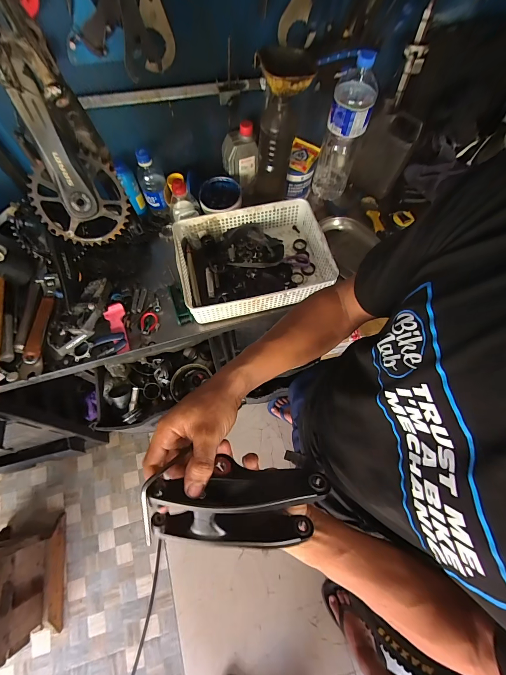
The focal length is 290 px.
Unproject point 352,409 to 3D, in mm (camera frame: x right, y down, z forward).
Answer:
(120, 87, 355)

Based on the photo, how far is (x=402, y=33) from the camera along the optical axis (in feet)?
1.917

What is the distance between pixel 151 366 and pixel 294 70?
70.7cm

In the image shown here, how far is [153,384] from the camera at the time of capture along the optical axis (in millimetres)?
703

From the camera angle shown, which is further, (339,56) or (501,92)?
(501,92)

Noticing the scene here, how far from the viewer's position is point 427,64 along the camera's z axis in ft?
2.015

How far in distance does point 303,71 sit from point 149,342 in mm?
658

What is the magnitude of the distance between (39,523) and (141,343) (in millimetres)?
1183

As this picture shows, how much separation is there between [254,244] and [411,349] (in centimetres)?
56.5

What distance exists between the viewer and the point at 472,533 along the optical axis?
20.3 centimetres

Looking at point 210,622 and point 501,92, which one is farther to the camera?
point 210,622

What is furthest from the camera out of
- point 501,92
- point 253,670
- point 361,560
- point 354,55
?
point 253,670

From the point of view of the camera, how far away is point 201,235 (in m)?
0.721

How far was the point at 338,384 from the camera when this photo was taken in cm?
40.3

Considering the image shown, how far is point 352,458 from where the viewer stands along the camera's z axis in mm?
356

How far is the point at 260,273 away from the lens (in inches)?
27.49

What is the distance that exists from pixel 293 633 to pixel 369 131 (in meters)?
1.650

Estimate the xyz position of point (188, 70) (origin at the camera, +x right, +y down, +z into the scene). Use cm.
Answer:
(-16.6, -68.6, 75.5)

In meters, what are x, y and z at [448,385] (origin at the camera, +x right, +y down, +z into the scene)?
(0.143, 0.035, 0.215)

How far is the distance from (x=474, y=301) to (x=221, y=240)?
62.9cm

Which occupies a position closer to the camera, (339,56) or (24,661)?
(339,56)

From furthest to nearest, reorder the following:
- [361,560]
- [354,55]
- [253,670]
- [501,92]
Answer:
[253,670]
[501,92]
[354,55]
[361,560]

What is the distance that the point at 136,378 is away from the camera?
0.743 meters
